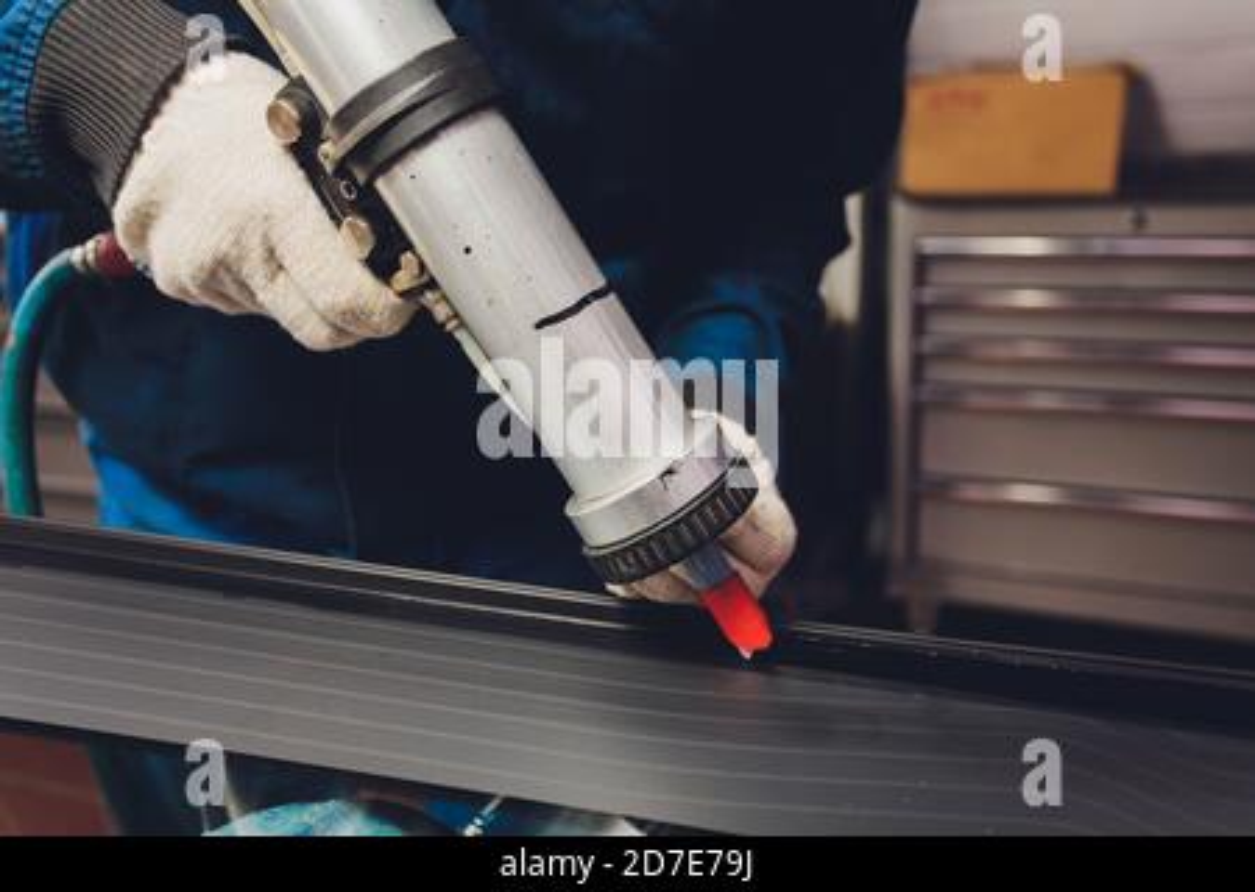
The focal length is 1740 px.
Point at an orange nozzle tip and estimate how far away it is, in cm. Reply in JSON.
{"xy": [740, 617], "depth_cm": 76.4}
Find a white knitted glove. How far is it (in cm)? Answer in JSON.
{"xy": [244, 218], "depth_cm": 74.3}
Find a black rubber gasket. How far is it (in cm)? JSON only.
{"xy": [416, 112], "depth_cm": 68.4}
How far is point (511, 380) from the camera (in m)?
0.720
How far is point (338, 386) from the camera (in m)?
0.930
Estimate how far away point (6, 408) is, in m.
0.960
